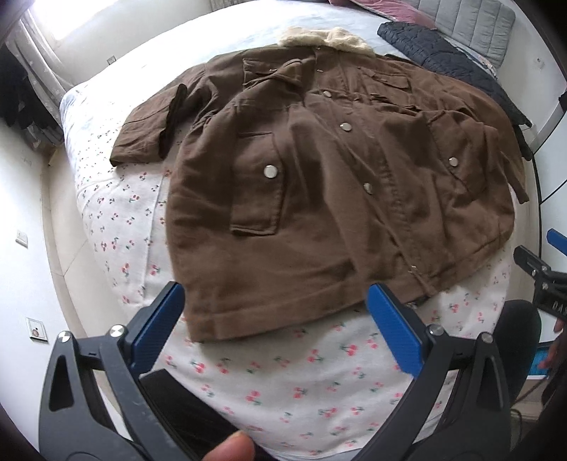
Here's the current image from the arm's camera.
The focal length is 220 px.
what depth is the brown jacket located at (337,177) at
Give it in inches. 8.8
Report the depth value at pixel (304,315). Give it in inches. 7.4
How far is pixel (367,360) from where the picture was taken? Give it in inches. 6.9
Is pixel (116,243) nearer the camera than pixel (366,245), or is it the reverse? pixel (366,245)
